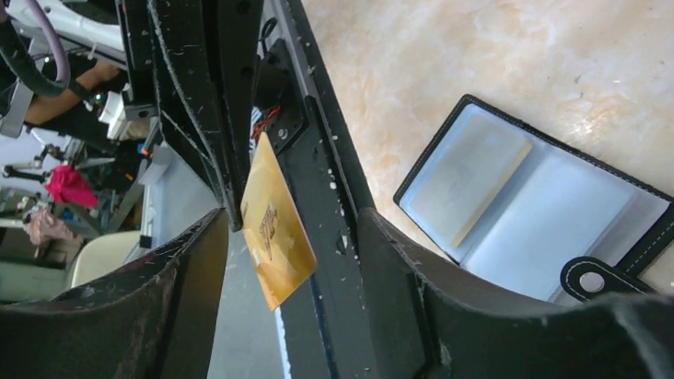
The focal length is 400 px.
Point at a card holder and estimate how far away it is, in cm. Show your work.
Pixel: (523, 206)
Endpoints: (420, 157), (641, 270)
Span in pixels = sqrt((641 - 420)**2 + (270 - 157)**2) = 248 px
True span ~ 15.5 cm
Distance = focal length * true span / span in pixels = 400 * 15.5 / 248 = 25.0 cm
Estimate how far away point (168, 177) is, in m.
0.86
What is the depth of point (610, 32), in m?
0.24
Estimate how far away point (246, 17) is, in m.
0.19
